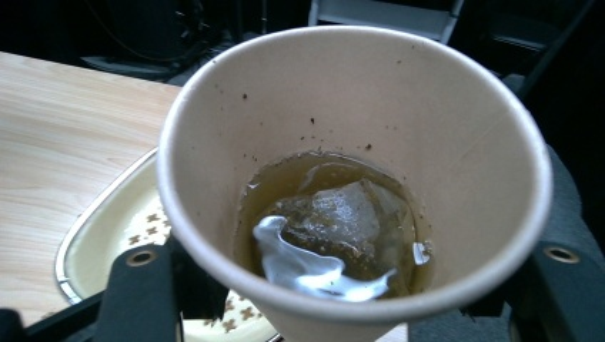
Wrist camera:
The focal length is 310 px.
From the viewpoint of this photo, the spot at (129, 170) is 37.5 centimetres away.
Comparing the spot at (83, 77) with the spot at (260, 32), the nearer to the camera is the spot at (83, 77).
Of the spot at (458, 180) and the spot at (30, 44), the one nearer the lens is the spot at (458, 180).
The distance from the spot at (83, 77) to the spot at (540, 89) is 131.6 centimetres.
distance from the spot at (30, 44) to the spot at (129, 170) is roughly 153.3 centimetres
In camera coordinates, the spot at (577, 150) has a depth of 106.0 centimetres.
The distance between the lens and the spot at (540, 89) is 106.4 centimetres.
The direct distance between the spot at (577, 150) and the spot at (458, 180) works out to 132.7 centimetres.
